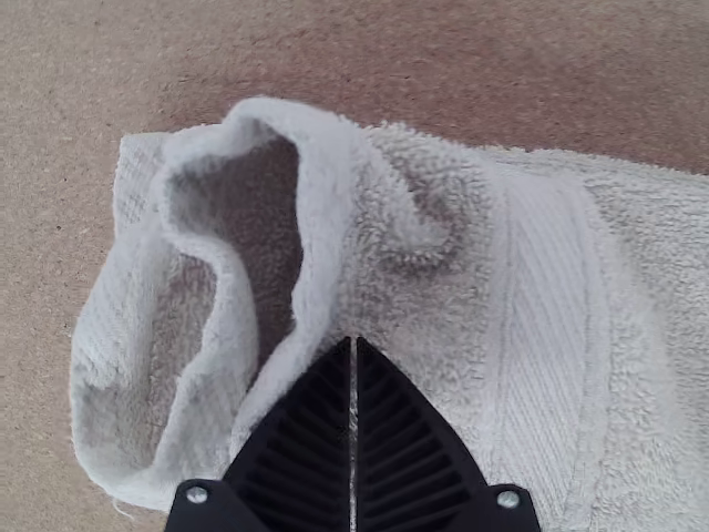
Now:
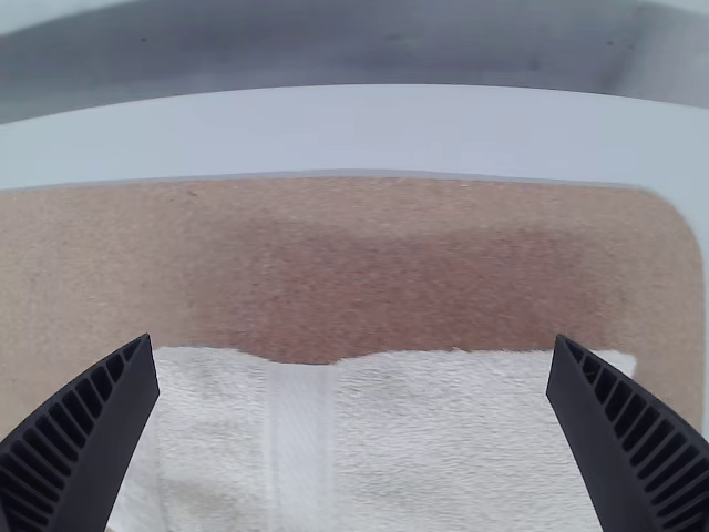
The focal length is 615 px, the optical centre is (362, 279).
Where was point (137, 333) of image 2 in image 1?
[79, 92]
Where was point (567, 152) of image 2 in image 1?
out of view
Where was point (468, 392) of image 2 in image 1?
[590, 209]
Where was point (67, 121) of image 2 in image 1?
out of view
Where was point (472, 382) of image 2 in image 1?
[597, 195]
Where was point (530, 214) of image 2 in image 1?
out of view
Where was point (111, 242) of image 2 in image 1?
out of view
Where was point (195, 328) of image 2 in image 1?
[167, 79]
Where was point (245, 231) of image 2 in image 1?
out of view
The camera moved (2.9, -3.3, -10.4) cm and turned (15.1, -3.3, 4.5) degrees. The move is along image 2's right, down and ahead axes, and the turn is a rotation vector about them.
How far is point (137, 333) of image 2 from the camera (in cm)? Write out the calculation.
In image 1: (79, 92)
Lens distortion: too large to triangulate
Depth by eye ≈ 28.2 cm
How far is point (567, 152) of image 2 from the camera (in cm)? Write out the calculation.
In image 1: out of view, so can't triangulate
Depth by eye ≈ 29.0 cm
